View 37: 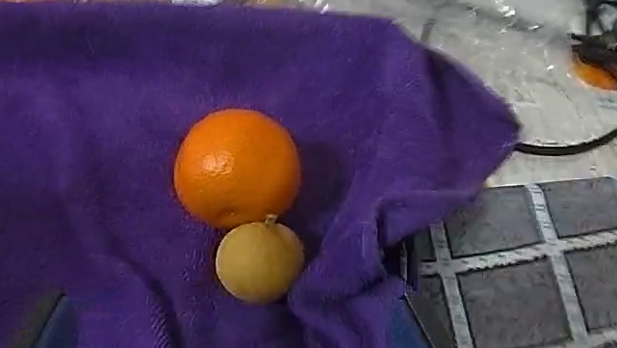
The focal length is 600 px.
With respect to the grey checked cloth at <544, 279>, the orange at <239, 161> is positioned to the left in the frame.
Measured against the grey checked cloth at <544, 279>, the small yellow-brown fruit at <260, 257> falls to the left in the image.
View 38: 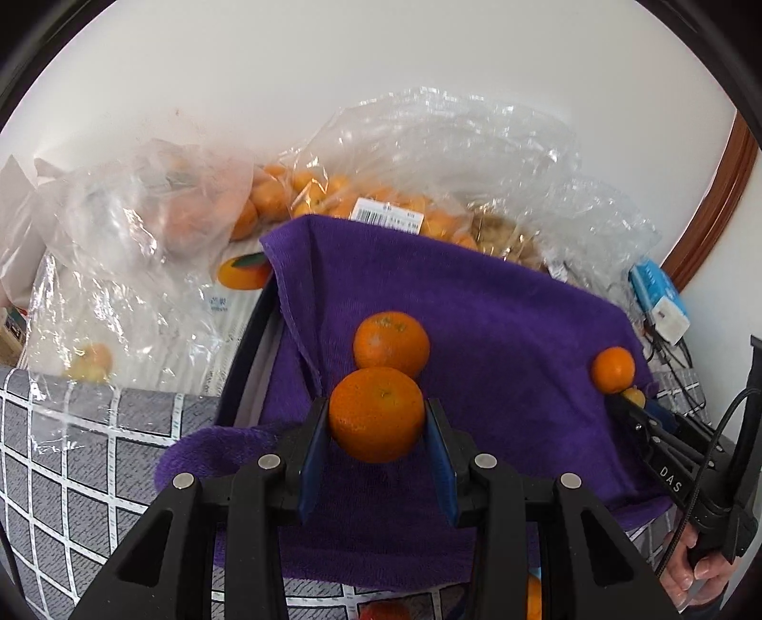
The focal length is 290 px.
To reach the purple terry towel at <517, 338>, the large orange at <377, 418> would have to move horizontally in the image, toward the right.
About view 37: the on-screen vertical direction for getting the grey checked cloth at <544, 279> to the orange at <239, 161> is up
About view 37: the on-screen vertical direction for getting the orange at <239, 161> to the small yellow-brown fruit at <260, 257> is down
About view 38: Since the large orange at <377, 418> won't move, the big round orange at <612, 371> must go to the left in the image to meet it.
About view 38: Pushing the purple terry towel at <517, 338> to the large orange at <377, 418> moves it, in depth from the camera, closer
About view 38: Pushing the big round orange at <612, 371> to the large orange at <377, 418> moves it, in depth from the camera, closer
